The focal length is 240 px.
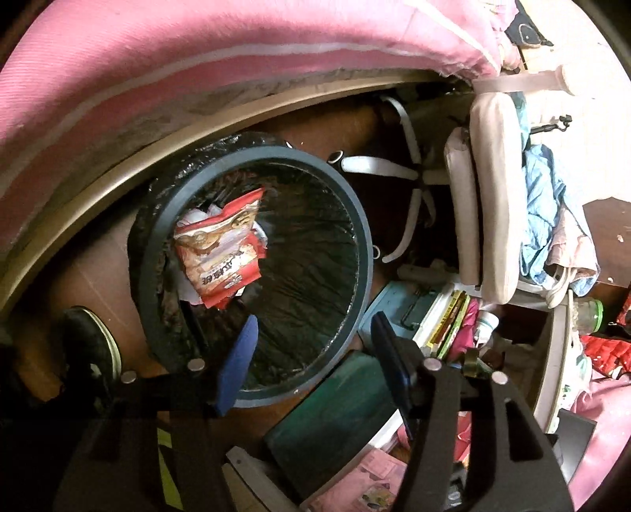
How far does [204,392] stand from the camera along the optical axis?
0.223 feet

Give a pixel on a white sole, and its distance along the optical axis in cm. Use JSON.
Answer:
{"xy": [113, 346], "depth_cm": 32.1}

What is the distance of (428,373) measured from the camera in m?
0.072

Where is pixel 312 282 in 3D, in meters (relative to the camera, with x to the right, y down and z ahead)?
(0.000, 0.041, 0.378)

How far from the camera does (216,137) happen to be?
0.719 ft

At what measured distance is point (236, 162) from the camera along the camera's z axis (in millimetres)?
176

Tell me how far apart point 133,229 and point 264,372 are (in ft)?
0.725

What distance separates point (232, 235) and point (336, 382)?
62.8 cm

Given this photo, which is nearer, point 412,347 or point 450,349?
point 412,347

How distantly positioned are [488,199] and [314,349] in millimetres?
394

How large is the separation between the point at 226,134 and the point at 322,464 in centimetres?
76.0

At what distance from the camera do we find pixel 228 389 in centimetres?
7.9

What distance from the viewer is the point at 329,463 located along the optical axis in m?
0.480

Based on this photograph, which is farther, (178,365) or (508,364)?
(508,364)

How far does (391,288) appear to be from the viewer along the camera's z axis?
890 millimetres

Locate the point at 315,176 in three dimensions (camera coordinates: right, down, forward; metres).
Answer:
(0.003, -0.085, 0.248)

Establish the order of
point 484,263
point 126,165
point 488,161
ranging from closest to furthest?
point 126,165 < point 488,161 < point 484,263

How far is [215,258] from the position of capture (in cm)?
34.0
